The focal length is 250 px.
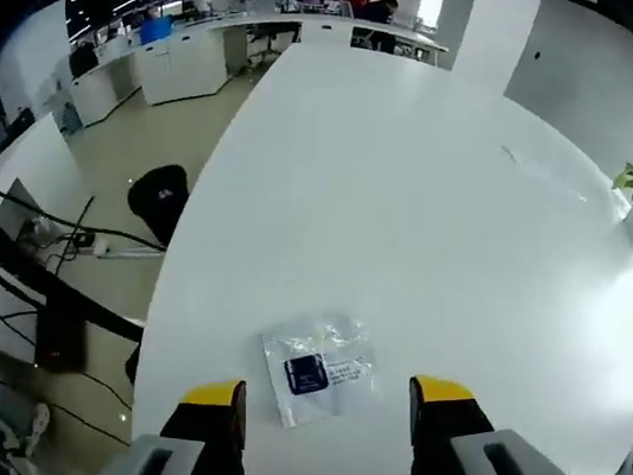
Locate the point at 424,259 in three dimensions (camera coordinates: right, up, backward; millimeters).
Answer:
(86, -16, -187)

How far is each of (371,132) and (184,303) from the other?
0.902 ft

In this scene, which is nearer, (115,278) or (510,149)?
(510,149)

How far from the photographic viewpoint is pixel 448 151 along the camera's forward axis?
0.953ft

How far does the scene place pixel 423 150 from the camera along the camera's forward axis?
11.06 inches

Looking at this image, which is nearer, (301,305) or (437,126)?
(301,305)

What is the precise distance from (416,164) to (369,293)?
0.172 meters

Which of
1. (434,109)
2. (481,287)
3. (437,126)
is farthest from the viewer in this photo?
(434,109)

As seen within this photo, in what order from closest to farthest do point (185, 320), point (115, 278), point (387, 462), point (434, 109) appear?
1. point (387, 462)
2. point (185, 320)
3. point (434, 109)
4. point (115, 278)

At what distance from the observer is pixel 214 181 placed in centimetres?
22.4

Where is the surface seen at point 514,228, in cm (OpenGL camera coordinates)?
(22.5, 1.8, -22.2)

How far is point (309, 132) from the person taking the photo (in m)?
0.280

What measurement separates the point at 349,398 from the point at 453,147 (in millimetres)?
331

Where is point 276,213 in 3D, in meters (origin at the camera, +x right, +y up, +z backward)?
(-0.033, 0.020, -0.204)

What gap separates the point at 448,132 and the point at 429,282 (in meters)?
0.277

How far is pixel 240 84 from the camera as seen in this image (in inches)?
85.09

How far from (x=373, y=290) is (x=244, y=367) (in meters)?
0.101

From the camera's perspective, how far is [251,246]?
184 mm

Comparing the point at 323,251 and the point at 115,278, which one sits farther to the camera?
the point at 115,278

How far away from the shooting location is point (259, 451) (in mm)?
103

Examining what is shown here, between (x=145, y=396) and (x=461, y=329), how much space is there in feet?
0.755

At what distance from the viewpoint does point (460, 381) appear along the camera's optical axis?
0.431 ft

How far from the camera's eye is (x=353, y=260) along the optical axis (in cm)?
18.2
